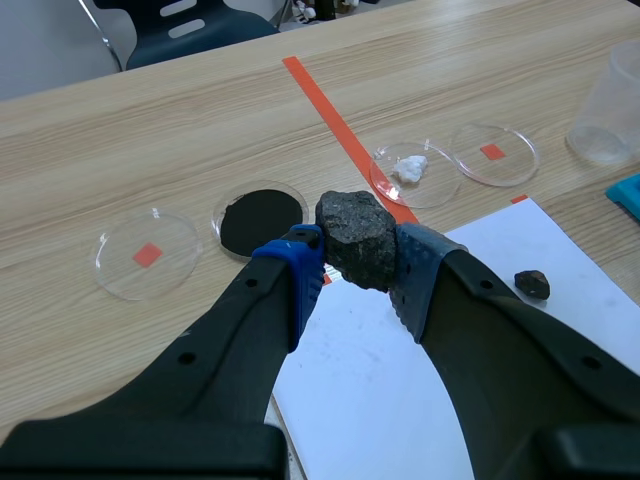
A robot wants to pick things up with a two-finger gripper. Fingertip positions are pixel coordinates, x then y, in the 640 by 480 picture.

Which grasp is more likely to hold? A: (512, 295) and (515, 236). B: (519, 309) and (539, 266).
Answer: B

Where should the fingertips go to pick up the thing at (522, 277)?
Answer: [[529, 268], [530, 309]]

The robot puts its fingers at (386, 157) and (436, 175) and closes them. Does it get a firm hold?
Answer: Yes

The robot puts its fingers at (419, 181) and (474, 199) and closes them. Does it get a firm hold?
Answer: No

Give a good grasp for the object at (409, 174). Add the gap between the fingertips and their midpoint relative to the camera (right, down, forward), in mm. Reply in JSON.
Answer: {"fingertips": [[383, 164], [434, 176]], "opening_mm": 52, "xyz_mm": [85, -77, 394]}

